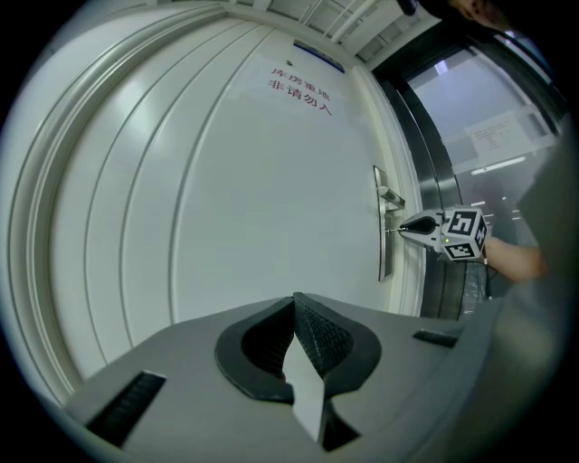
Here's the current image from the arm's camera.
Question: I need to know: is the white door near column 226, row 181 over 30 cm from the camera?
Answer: No

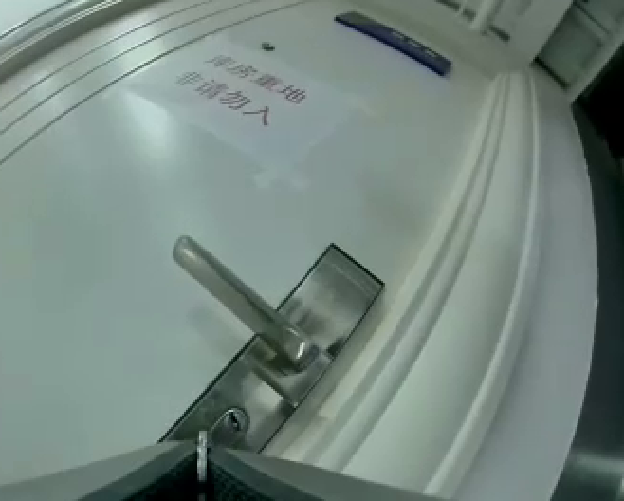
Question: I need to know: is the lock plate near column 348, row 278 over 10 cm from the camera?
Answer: Yes

